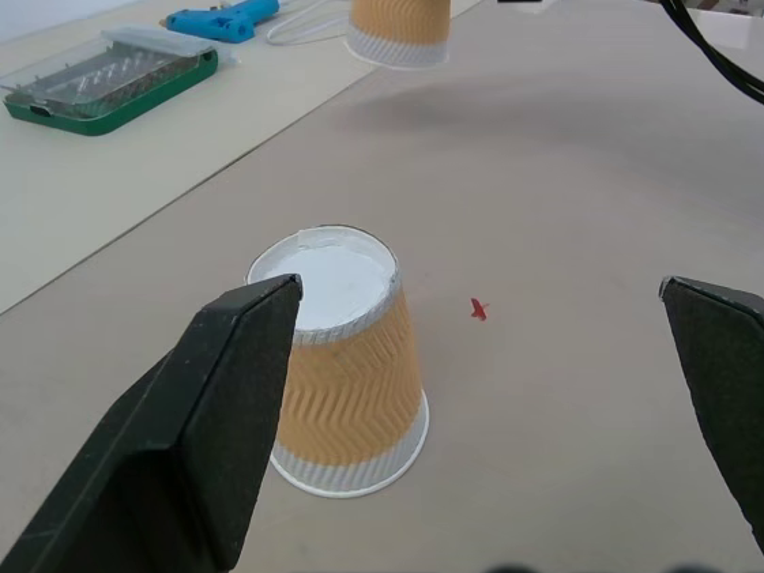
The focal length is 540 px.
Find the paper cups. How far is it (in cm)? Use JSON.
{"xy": [339, 366], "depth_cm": 16.3}
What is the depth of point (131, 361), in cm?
24.8
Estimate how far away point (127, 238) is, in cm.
31.7
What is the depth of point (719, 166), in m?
0.374
